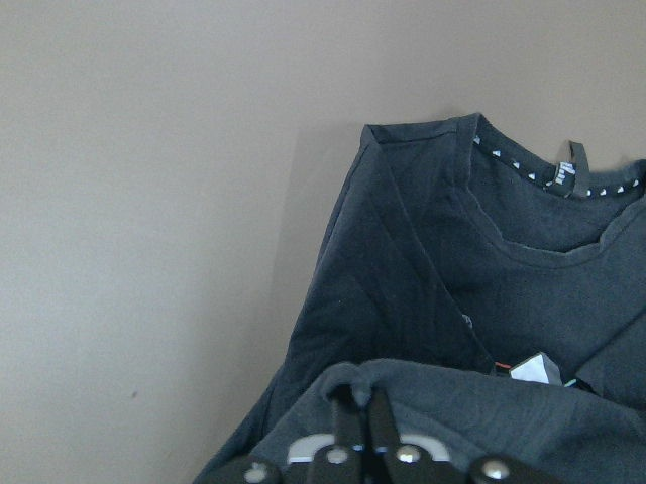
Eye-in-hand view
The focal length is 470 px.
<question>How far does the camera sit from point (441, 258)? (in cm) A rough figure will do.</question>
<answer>Close to 32 cm.</answer>
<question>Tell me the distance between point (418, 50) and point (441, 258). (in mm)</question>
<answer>Roughly 160 mm.</answer>
